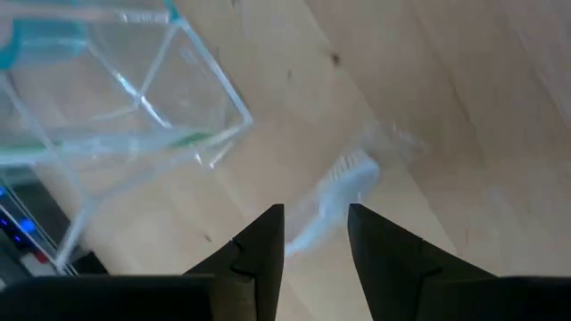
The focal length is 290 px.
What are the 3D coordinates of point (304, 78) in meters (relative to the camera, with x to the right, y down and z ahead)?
(0.007, -0.035, 0.118)

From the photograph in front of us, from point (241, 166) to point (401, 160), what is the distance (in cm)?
7.9

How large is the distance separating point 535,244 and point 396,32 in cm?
9.0

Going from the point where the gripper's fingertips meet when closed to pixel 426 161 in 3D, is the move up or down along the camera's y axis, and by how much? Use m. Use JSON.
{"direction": "up", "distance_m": 0.020}

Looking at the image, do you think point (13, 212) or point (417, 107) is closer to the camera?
point (417, 107)

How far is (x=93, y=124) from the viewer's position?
20.0cm

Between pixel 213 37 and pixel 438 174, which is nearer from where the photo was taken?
pixel 438 174

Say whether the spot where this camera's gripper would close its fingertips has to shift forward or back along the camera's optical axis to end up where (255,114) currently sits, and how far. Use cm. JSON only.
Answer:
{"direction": "forward", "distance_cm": 2.6}

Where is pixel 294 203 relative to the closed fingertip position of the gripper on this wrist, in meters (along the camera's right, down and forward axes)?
(-0.007, 0.001, 0.035)

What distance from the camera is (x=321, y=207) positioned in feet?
0.454

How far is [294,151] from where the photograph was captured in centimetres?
13.4

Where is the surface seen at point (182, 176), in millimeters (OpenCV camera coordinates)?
(-65, 8, 177)

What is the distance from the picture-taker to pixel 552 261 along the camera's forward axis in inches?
4.02

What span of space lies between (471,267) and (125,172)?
21.1cm

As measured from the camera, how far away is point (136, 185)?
0.669 feet

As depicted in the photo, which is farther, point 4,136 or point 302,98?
point 4,136

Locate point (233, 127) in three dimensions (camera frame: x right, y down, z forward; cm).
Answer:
(-2.7, -1.8, 14.4)

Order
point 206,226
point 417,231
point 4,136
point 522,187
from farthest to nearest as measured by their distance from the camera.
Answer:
point 4,136, point 206,226, point 417,231, point 522,187

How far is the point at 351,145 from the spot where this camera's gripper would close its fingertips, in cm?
3.3

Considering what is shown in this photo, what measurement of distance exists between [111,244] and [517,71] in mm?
304

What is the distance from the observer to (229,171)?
0.514ft

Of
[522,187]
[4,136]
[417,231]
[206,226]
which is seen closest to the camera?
[522,187]

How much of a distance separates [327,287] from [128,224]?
16.7 centimetres

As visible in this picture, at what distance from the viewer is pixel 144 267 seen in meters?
0.247

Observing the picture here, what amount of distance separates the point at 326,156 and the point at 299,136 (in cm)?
1.5

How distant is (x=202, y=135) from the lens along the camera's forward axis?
0.512 ft

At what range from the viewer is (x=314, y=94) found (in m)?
0.119
